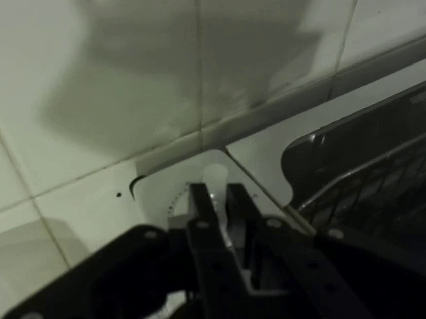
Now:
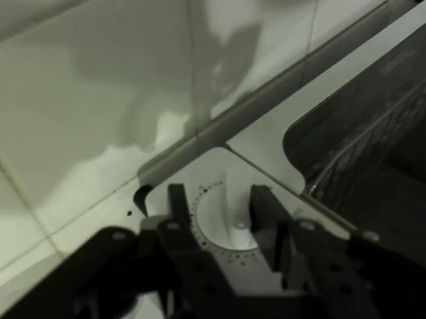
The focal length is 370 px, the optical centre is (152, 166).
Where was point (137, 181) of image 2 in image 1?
[131, 164]
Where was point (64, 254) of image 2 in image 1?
[47, 221]
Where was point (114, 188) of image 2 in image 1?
[104, 165]
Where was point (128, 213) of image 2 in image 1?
[118, 194]
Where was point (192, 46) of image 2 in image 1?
[200, 35]
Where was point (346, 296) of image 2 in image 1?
on the gripper
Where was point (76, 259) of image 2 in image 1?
on the gripper
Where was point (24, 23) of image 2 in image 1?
out of view
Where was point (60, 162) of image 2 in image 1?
[49, 124]
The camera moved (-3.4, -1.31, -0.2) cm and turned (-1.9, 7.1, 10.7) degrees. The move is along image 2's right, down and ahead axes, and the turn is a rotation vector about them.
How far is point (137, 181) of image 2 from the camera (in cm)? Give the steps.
Match in image 1: (131, 164)
Lens distortion: small
With the camera's turn undone = (131, 164) rotated by (1.9, -7.1, -10.7) degrees = (84, 160)
Shift in x = 84 − 137 = -53 px
Pixels from centre = 84 − 152 = -68 px
Depth = (focal length × move right − pixels from centre × move ahead) ÷ shift = (370 × (-3.4) − (-68) × (-0.2)) ÷ (-53) = (-1258 − 13.6) ÷ (-53) = -1271.6 ÷ (-53) = 24.0 cm
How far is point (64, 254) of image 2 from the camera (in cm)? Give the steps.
Match in image 1: (47, 221)
Lens distortion: small
With the camera's turn undone = (47, 221) rotated by (1.9, -7.1, -10.7) degrees = (8, 234)
Shift in x = 8 − 64 = -56 px
Pixels from centre = 8 − 152 = -144 px
Depth = (focal length × move right − pixels from centre × move ahead) ÷ shift = (370 × (-3.4) − (-144) × (-0.2)) ÷ (-56) = (-1258 − 28.8) ÷ (-56) = -1286.8 ÷ (-56) = 23.0 cm
